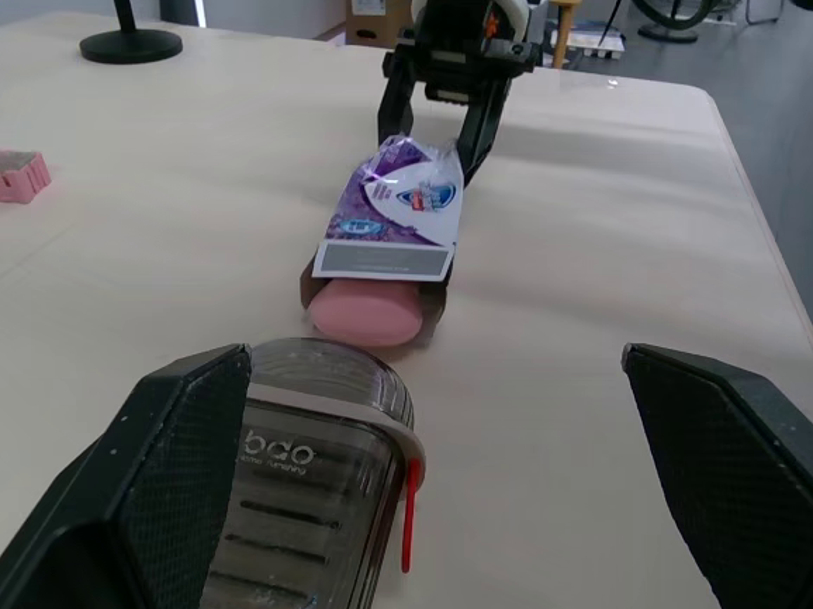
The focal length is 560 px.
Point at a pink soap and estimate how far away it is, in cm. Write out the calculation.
Location: (373, 314)
Edges: (309, 310), (420, 316)
Size in pixels = √((420 - 309)² + (316 - 310)²) = 111 px
True size ≈ 4.9 cm
Distance = focal length · true size / size in pixels = 560 · 4.9 / 111 = 24.7 cm
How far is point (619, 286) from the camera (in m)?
0.31
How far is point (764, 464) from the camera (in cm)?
6.5
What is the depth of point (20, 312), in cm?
26.6
